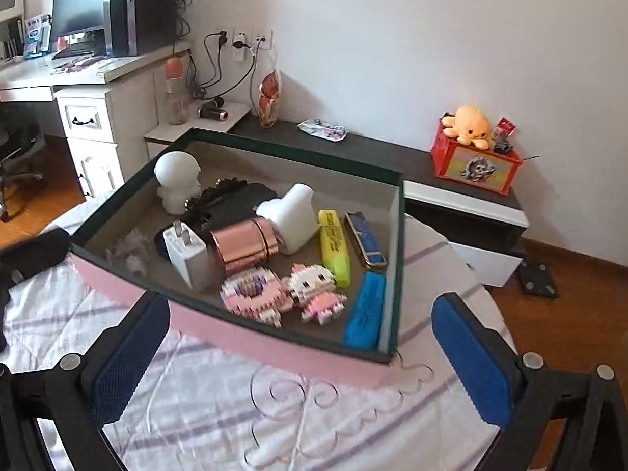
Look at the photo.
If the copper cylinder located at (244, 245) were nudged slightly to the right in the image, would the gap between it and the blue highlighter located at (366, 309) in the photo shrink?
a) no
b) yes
b) yes

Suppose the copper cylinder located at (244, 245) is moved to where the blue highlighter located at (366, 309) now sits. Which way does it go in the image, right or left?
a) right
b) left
a) right

